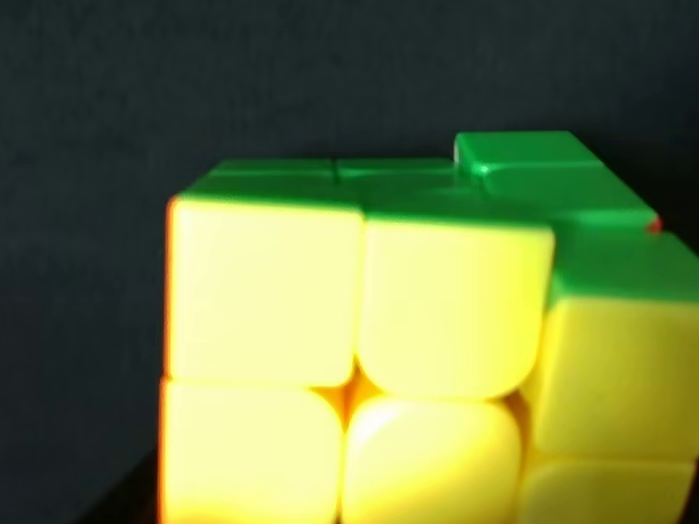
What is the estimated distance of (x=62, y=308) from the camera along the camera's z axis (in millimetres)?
166

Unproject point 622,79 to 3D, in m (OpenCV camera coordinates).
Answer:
(0.054, -0.036, 0.163)

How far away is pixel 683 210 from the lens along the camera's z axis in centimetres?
16.7

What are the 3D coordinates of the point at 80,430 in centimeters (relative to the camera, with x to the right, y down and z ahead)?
(-5.6, 3.5, 17.1)

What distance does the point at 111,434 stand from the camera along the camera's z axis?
0.563 feet

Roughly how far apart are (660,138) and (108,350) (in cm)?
12.1

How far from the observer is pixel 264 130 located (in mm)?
162

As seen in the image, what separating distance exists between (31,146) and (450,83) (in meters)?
0.083

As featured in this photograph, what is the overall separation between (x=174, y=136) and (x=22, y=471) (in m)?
0.077

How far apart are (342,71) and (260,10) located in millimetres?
19

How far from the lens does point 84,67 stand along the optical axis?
158mm

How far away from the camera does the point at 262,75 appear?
0.524 ft

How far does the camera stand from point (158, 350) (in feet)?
0.552

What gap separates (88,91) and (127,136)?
0.011 meters

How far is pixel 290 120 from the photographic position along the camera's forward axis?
162 mm

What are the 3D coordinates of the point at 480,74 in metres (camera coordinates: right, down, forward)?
(0.026, -0.037, 0.162)

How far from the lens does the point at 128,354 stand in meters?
0.168
